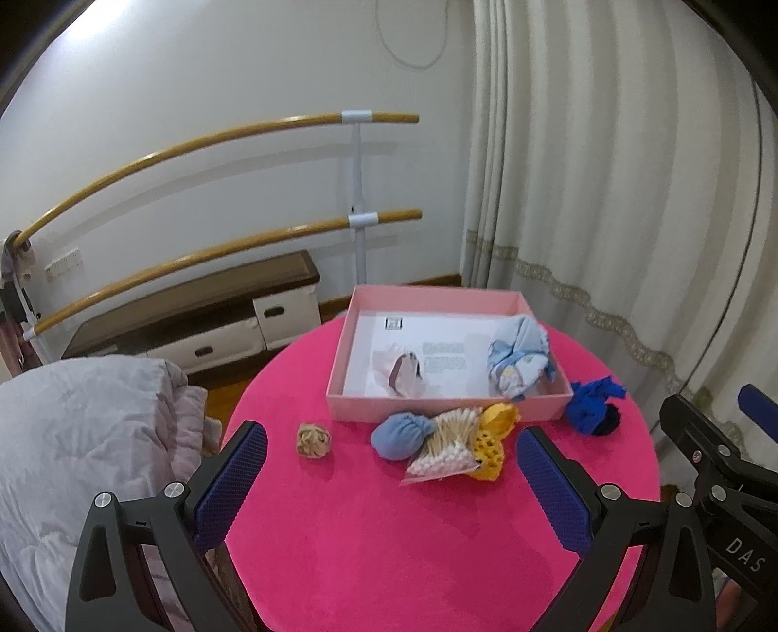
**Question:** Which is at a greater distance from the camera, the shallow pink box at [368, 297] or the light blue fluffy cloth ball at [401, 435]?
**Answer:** the shallow pink box

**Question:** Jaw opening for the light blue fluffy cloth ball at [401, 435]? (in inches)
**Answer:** approximately 2.5in

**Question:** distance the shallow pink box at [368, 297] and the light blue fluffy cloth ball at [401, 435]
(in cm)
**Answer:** approximately 27.1cm

